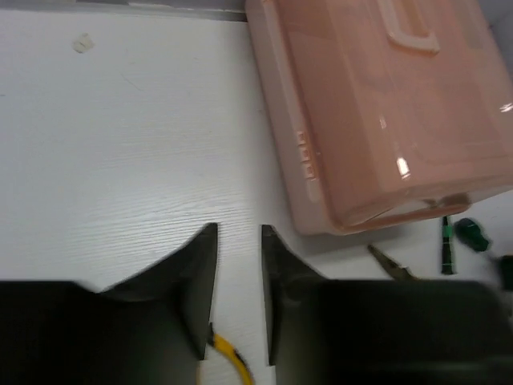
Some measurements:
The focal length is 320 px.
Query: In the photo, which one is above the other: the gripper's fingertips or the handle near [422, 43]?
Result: the handle near [422, 43]
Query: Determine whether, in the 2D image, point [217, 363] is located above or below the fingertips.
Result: below
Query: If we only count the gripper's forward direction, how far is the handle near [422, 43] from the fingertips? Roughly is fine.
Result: 0.23m
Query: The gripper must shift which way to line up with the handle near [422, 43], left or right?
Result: right
